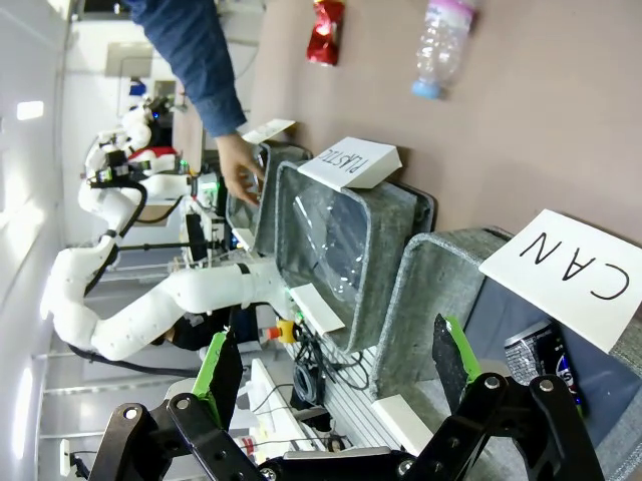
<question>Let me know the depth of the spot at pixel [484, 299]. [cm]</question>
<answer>approximately 35.9 cm</answer>
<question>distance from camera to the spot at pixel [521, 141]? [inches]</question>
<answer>approximately 11.7 in</answer>
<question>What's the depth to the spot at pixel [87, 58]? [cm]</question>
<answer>approximately 371.2 cm</answer>
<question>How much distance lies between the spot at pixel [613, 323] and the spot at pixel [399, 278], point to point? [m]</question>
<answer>approximately 0.200 m</answer>
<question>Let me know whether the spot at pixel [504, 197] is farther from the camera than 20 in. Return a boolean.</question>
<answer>false</answer>
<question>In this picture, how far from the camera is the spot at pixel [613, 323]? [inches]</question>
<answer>approximately 6.7 in</answer>
